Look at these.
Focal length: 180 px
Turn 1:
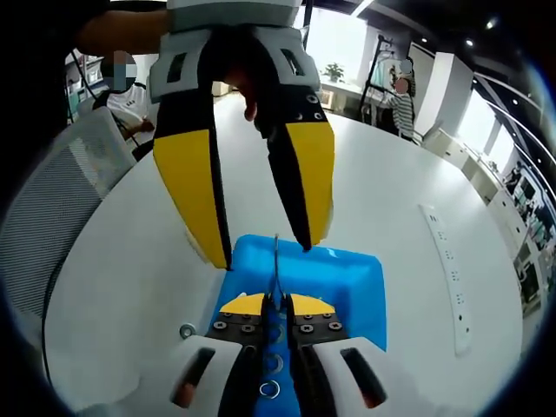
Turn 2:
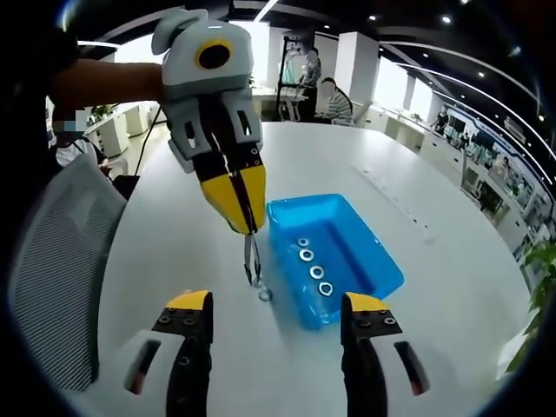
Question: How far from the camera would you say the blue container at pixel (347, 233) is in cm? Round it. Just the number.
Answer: 26

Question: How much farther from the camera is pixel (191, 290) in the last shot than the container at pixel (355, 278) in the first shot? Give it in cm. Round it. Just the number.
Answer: 4

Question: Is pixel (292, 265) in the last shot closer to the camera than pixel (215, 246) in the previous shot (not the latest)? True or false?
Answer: False

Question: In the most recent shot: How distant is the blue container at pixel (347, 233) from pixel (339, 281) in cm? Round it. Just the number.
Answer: 8

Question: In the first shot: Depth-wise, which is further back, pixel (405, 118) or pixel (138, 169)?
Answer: pixel (405, 118)

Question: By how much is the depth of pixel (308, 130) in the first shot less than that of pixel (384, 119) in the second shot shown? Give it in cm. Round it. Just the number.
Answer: 231

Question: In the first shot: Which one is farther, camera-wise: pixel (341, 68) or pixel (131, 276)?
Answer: pixel (341, 68)

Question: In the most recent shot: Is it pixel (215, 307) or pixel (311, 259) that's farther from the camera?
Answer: pixel (311, 259)

